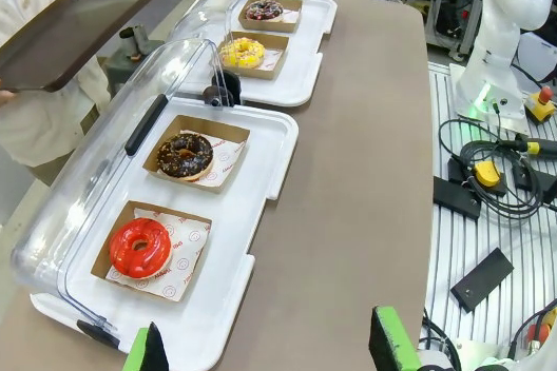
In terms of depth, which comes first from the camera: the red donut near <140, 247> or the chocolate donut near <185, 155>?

The red donut is closer.

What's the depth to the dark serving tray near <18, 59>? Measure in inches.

It's roughly 21.7 in from the lens.

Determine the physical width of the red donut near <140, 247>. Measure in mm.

My estimate is 89 mm.

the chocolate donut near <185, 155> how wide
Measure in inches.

Best guess: 3.6 in.

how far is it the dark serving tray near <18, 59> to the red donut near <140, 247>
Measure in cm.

Straight line: 39.5 cm.

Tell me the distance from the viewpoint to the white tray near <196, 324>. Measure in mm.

I'd say 486 mm.

